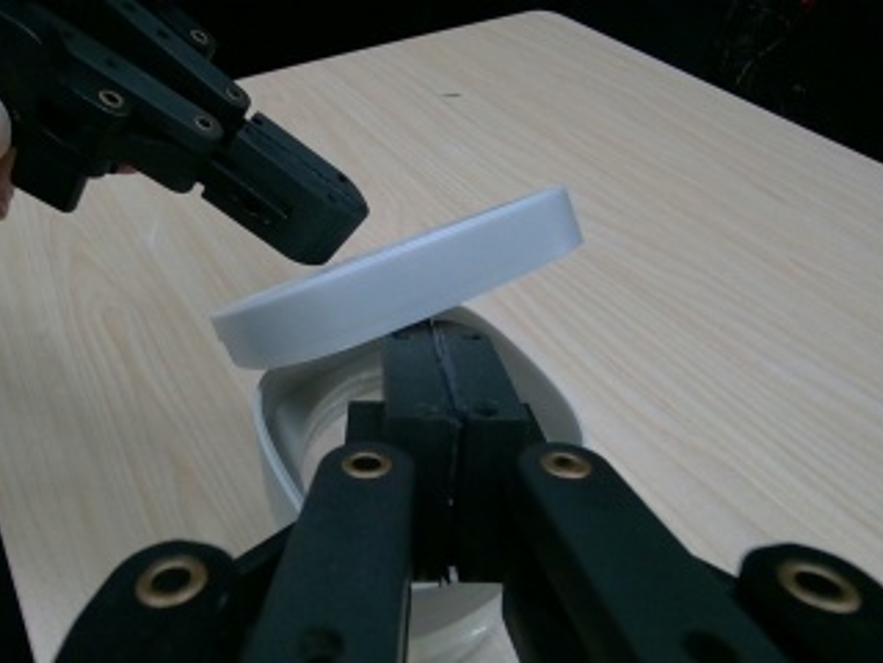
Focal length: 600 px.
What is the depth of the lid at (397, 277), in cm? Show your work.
Physical span ≈ 1.3 cm
Edge pixels: (386, 247), (414, 322)
Apparent span = √((414 − 386)² + (322 − 247)²) = 80 px
Depth = focal length × physical span ÷ apparent span = 600 × 1.3 ÷ 80 = 9.8 cm
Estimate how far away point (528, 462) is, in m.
0.071
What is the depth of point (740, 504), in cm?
24.9
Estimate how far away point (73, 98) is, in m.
0.133
